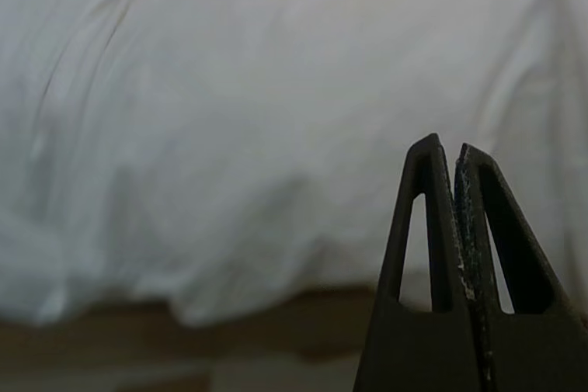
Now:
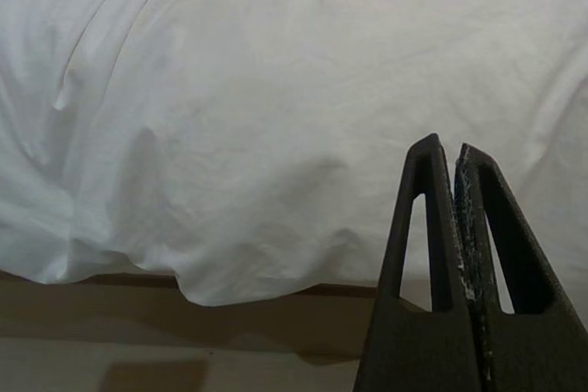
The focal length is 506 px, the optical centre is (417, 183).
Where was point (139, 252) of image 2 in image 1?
[131, 281]
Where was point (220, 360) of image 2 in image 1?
[220, 371]
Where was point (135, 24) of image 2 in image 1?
[100, 66]
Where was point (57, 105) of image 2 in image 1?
[34, 151]
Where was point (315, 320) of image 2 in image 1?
[307, 322]
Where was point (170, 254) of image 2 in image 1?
[160, 280]
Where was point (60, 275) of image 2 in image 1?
[58, 312]
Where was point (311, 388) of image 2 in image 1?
[310, 386]
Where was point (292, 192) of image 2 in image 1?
[268, 209]
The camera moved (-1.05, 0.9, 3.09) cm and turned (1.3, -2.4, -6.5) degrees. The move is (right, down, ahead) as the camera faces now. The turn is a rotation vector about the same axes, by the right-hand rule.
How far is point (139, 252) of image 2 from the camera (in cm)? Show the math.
Match in image 1: (131, 281)
Lens distortion: small
Corrected for the turn = (131, 281) rotated by (-1.3, 2.4, 6.5) degrees = (148, 259)
Shift in x = 148 − 139 = 9 px, too small to triangulate
Estimated depth ≈ 38.4 cm
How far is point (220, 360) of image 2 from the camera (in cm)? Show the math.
Match in image 1: (220, 371)
Lens distortion: small
Corrected for the turn = (220, 371) rotated by (-1.3, 2.4, 6.5) degrees = (222, 359)
Shift in x = 222 − 220 = 2 px, too small to triangulate
Estimated depth ≈ 78.8 cm
